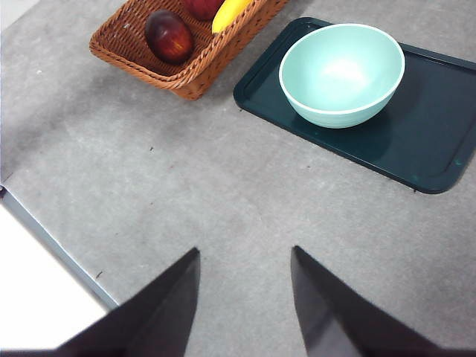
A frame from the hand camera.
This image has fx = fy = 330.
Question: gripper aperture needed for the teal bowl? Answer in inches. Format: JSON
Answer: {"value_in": 4.7}

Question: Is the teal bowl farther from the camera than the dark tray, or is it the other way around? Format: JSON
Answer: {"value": "teal bowl"}

